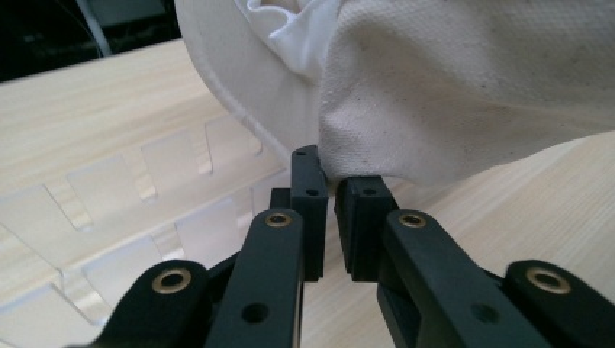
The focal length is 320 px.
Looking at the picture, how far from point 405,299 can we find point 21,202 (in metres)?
0.189

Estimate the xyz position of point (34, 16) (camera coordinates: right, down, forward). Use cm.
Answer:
(-131.4, -75.8, 150.5)

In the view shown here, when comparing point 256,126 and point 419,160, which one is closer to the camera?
point 419,160

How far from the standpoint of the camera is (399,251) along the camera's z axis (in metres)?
0.070

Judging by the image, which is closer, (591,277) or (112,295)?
(112,295)

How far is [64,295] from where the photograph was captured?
12.9cm

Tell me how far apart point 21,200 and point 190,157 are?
0.282ft

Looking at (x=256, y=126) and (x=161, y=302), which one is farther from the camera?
(x=256, y=126)

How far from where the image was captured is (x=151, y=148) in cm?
18.1

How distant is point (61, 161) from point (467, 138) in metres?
0.306

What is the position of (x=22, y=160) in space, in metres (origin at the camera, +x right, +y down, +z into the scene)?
(-0.242, -0.012, 0.265)

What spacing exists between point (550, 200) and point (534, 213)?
2.2 centimetres

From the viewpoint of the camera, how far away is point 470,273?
0.059 meters

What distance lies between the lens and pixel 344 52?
82 mm

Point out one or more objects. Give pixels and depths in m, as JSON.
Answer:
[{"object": "bag", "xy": [450, 87], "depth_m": 0.095}]

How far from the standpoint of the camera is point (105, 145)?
279 millimetres

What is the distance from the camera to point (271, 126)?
0.575ft

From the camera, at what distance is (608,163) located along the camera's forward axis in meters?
0.268
